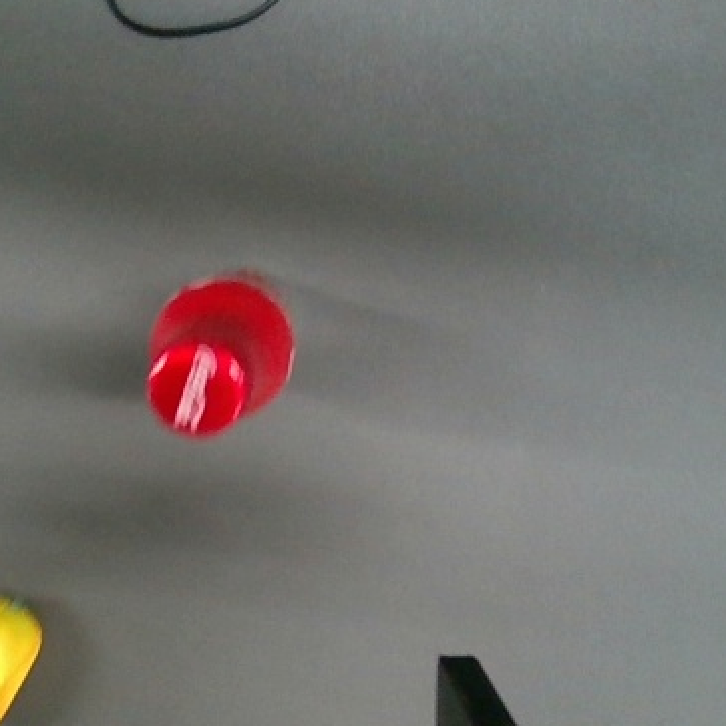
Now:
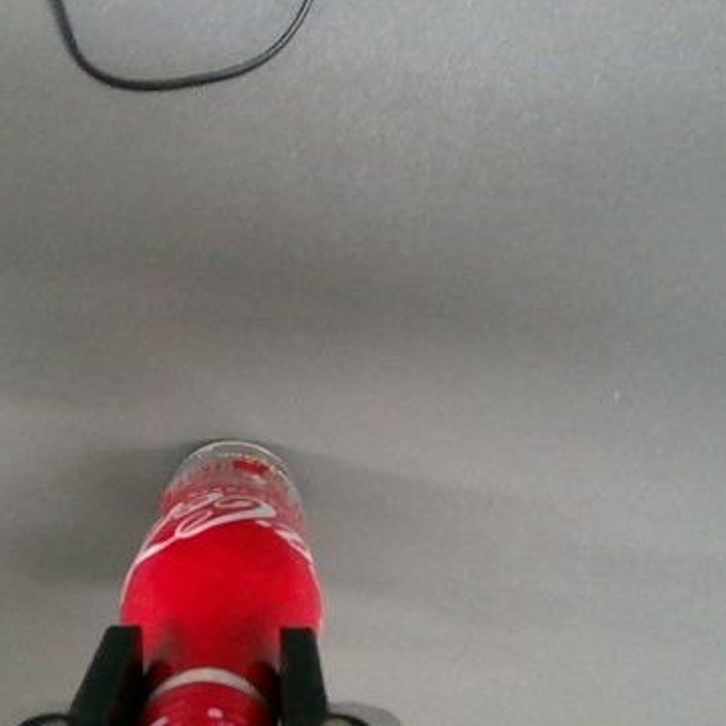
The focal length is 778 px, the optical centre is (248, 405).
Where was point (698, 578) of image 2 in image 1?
[610, 442]
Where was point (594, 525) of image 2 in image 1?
[523, 395]
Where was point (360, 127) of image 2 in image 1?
[336, 66]
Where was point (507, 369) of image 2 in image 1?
[453, 263]
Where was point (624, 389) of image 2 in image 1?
[548, 282]
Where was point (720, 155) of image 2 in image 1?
[627, 91]
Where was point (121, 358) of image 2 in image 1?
[145, 250]
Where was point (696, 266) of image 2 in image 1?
[607, 182]
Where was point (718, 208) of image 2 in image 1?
[626, 134]
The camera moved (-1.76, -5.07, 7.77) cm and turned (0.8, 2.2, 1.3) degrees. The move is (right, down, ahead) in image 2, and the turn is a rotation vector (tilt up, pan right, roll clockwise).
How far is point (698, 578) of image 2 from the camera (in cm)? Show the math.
In image 1: (610, 442)
Lens distortion: small
Corrected for the turn = (610, 442) rotated by (-0.8, -2.2, -1.3) degrees = (575, 444)
Shift in y = 444 - 578 = -134 px
Pixels from centre = 444 - 405 = 39 px
Depth = (focal length * move down - pixels from centre * move ahead) / shift = (778 * (-5.07) - 39 * 7.77) / (-134) = (-3944.46 - 303.03) / (-134) = -4247.49 / (-134) = 31.7 cm
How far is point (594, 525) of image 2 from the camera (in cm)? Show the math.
In image 1: (523, 395)
Lens distortion: small
Corrected for the turn = (523, 395) rotated by (-0.8, -2.2, -1.3) degrees = (490, 400)
Shift in y = 400 - 525 = -125 px
Pixels from centre = 400 - 405 = -5 px
Depth = (focal length * move down - pixels from centre * move ahead) / shift = (778 * (-5.07) - (-5) * 7.77) / (-125) = (-3944.46 - (-38.85)) / (-125) = -3905.61 / (-125) = 31.2 cm
